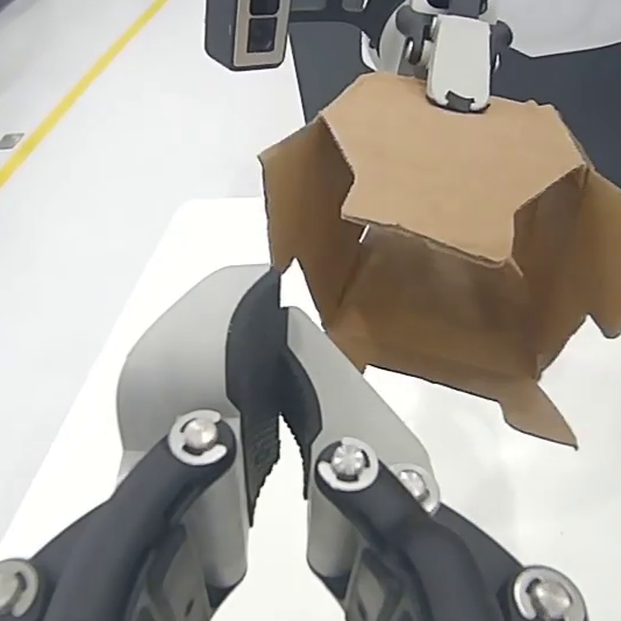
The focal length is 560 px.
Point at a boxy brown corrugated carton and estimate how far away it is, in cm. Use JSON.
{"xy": [414, 185], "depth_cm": 15.1}
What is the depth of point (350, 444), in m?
0.087
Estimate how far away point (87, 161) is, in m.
2.264
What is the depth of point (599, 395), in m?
0.491
